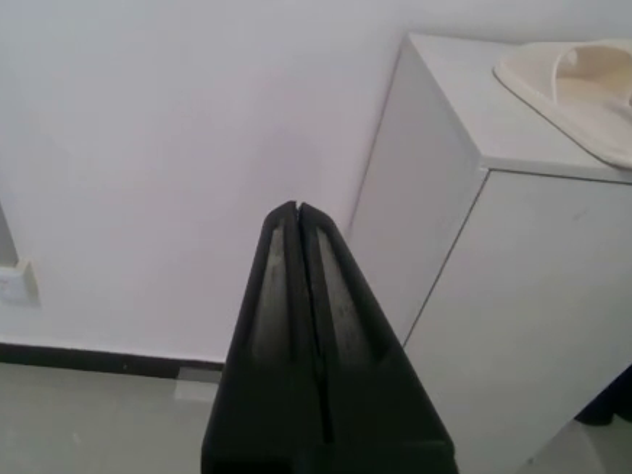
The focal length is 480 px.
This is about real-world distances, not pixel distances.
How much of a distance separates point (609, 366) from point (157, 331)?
581 mm

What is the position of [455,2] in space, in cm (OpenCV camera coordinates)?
(13.3, -22.8, 47.1)

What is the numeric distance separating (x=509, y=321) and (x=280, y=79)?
0.32m

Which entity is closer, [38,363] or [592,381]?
[592,381]

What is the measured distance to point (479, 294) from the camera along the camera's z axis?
365 mm

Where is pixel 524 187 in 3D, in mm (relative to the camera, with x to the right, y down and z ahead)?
(126, -30, 304)

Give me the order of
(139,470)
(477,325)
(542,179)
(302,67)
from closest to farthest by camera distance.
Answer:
(542,179) < (477,325) < (302,67) < (139,470)

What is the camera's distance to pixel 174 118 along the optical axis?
0.50 meters

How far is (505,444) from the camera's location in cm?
54.6

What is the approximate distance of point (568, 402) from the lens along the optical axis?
487 millimetres

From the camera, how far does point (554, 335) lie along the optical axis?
41.0 cm

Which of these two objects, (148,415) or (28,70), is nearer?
(28,70)

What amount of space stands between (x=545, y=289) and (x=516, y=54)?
0.19m

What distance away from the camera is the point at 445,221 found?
1.084ft

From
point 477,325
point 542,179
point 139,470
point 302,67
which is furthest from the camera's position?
point 139,470

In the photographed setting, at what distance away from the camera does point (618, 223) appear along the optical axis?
334 millimetres

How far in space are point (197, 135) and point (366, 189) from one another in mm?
204

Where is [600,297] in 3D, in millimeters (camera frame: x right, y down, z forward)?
(215, 46, 384)

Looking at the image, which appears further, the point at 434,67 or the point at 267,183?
the point at 267,183

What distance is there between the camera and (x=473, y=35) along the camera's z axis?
492 mm

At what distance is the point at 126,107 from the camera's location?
1.609ft

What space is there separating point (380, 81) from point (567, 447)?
2.075 feet

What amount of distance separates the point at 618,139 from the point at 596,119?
2.6 centimetres
